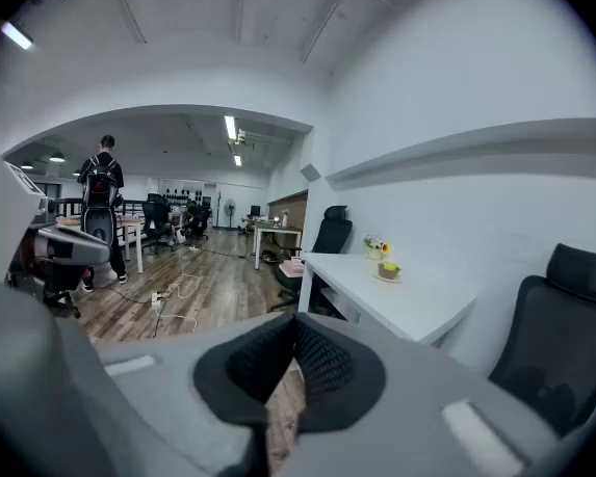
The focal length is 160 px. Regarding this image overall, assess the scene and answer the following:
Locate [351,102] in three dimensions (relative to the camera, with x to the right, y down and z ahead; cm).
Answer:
(55.2, -140.2, 126.6)

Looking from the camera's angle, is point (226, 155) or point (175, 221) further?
point (226, 155)

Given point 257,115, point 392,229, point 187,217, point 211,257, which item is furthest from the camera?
point 187,217

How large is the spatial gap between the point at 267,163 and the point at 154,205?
3984 mm

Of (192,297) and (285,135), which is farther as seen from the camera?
(285,135)

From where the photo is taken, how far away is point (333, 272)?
70.5 cm

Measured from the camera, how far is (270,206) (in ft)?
17.833

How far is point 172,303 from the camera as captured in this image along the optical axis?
4.028 feet

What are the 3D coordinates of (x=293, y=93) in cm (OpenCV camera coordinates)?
(-4.9, -192.6, 162.3)

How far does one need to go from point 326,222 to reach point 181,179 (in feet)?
18.395

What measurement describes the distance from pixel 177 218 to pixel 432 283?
5175 mm

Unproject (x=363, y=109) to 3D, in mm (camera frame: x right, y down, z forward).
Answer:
(585, -1141, 1096)

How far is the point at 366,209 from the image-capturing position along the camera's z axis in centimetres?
131.1

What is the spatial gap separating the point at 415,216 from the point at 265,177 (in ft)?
17.798

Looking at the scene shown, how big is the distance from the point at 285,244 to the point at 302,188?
148.8 centimetres

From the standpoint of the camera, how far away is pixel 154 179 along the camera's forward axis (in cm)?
425.2

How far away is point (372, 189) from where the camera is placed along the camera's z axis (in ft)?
4.097

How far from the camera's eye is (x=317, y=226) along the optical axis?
189.1 cm

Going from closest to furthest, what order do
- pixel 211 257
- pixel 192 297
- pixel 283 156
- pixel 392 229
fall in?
1. pixel 392 229
2. pixel 192 297
3. pixel 211 257
4. pixel 283 156

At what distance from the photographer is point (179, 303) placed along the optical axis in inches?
49.91

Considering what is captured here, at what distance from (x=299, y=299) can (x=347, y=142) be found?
1.664 meters

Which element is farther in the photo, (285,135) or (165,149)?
(165,149)

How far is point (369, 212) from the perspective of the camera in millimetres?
1275
